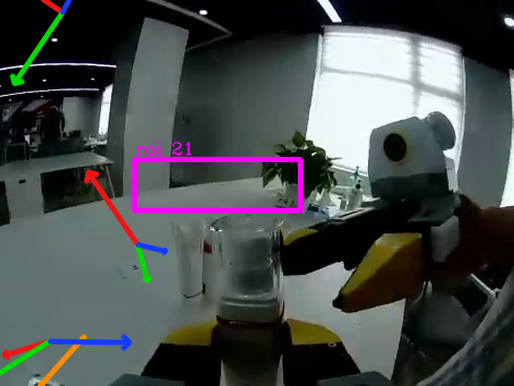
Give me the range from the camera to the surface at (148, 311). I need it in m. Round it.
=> 0.36 m
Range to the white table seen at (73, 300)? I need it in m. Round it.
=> 0.32 m
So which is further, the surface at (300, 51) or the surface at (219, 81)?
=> the surface at (219, 81)
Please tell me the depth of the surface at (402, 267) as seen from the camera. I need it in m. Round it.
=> 0.08 m
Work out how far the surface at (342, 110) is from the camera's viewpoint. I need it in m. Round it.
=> 2.35 m
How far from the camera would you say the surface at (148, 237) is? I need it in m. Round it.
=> 0.64 m
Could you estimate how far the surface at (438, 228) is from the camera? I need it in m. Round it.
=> 0.09 m
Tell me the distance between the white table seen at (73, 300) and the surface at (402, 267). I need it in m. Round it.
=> 0.53 m
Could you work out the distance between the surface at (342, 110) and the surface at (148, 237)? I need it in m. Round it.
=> 2.40 m
